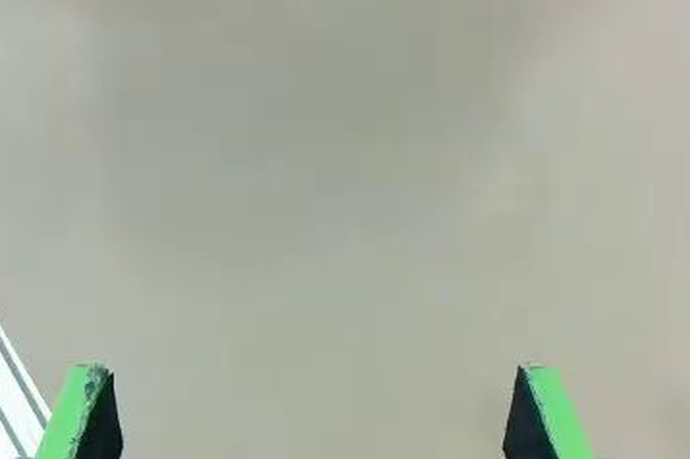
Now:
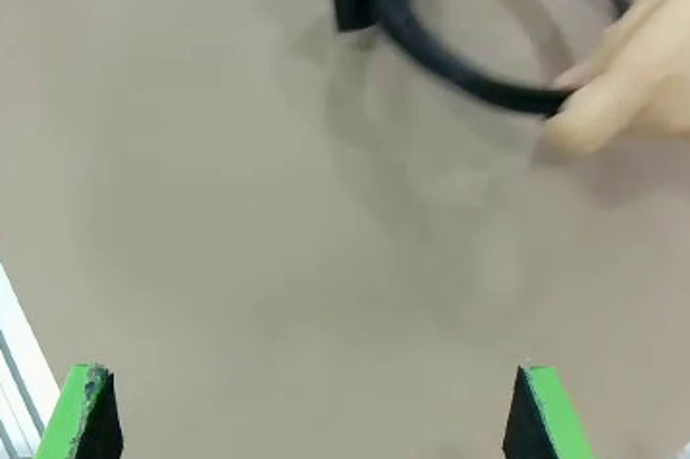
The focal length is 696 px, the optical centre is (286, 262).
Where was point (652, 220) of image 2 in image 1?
[653, 237]
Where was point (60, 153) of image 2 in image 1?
[52, 219]
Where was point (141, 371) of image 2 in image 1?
[154, 431]
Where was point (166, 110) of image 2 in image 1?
[151, 167]
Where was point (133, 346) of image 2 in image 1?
[144, 408]
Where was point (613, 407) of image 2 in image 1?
[619, 432]
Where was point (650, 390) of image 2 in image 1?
[656, 411]
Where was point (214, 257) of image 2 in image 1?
[213, 315]
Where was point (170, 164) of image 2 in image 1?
[161, 223]
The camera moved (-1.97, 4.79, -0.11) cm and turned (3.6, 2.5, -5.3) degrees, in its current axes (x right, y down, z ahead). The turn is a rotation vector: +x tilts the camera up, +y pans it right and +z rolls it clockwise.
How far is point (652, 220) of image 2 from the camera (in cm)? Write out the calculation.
In image 1: (653, 237)
Lens distortion: too large to triangulate
Estimated depth ≈ 34.3 cm
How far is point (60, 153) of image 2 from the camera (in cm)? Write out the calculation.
In image 1: (52, 219)
Lens distortion: too large to triangulate
Estimated depth ≈ 37.5 cm
